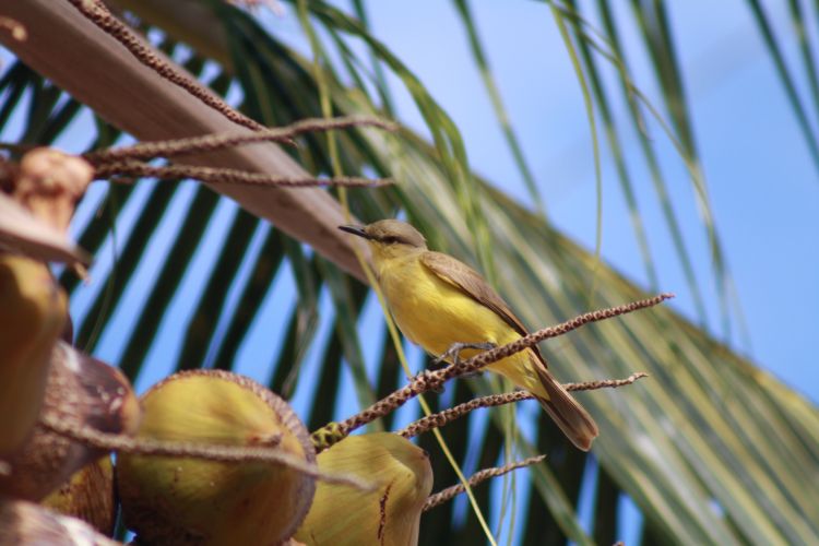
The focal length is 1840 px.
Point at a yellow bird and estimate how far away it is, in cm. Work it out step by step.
Position in the image: (461, 318)
Edges: (341, 226), (594, 436)
Span in pixels = √((594 - 341)² + (436 - 226)²) = 329 px
Real span ≈ 17.0 cm
Depth = focal length · real span / span in pixels = 1840 · 17.0 / 329 = 95.1 cm
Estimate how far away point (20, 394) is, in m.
0.46
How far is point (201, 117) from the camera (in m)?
0.61
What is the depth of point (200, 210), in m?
0.90
